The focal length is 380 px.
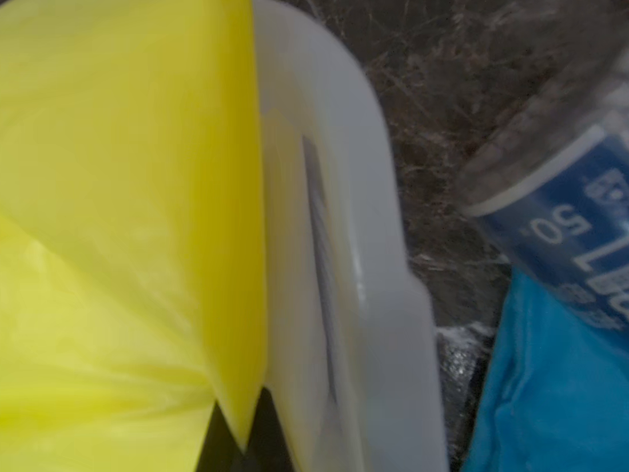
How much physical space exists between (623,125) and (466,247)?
8.7 cm

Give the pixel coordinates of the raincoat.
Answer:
(17,237)

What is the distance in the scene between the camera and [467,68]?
0.550 feet

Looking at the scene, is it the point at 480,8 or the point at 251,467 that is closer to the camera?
the point at 251,467

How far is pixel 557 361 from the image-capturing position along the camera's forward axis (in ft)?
0.588

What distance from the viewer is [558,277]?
127mm

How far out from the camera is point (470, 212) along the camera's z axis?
0.133 m

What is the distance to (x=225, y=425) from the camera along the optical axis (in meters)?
0.082

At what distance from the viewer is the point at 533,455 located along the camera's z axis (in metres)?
0.187

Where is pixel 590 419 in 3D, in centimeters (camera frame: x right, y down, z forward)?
(10.1, 6.4, 18.0)

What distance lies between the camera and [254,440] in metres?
0.079

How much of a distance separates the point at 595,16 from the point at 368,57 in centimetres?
7.8

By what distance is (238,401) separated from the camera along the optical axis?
0.293 feet

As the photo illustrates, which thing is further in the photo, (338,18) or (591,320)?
(338,18)

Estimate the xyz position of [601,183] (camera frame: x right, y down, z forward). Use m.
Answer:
(0.066, -0.013, 0.108)

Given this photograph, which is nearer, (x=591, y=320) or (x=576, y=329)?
(x=591, y=320)

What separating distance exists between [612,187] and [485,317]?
3.81 inches

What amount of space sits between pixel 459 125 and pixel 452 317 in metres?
0.080
